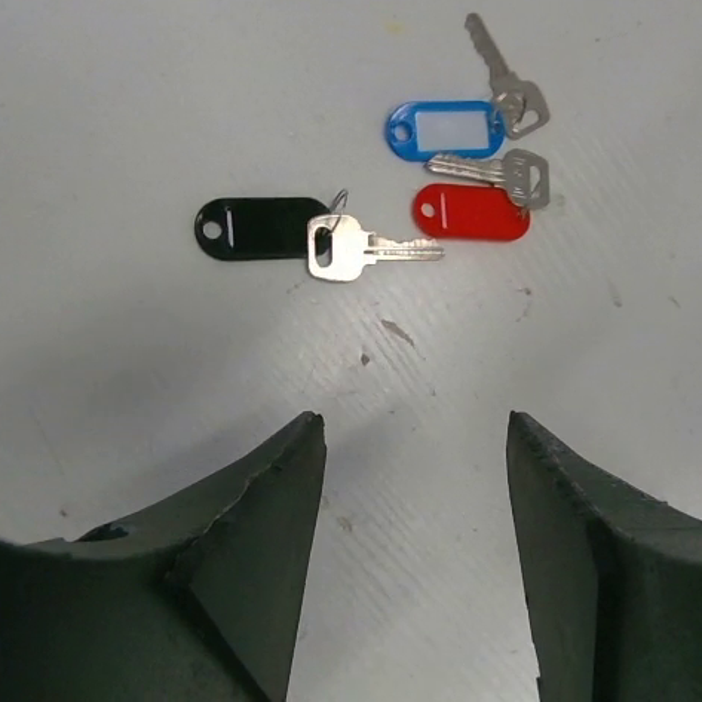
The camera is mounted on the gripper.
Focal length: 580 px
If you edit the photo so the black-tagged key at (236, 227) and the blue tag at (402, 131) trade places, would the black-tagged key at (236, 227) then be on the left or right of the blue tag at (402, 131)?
Right.

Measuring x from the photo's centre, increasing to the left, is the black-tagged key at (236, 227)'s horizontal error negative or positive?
Positive.

